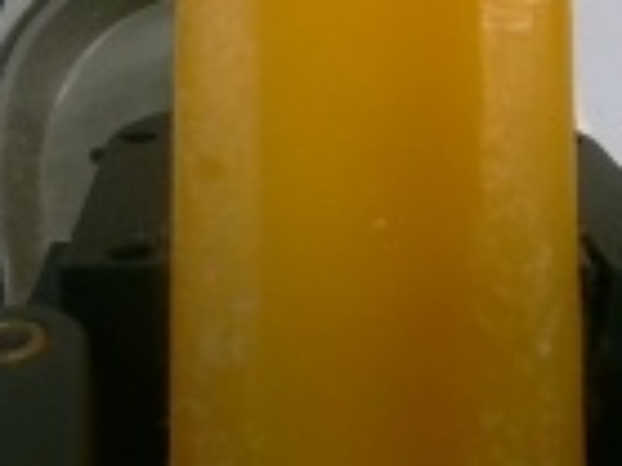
Estimate how far from the lens the surface at x=472, y=239 is. (in centimeters)
7.5 centimetres
Is the orange block @ x=373, y=235 more distant from the camera than 4.4 centimetres? Yes or no?
Yes
Of the surface at x=521, y=450 and the surface at x=114, y=11, which lies nearer to the camera?
The surface at x=521, y=450
I'm wondering how far the surface at x=154, y=432 is from the orange block @ x=373, y=235. (in centimeters)
2.7 centimetres
Estimate depth: the surface at x=217, y=38. (in centimeters)
7.7 centimetres
Give me the range from the camera to the surface at x=154, y=432. (in centimeters)
8.4 centimetres
camera to the surface at x=324, y=217 distance pls
(in centimeters)
7.5 centimetres
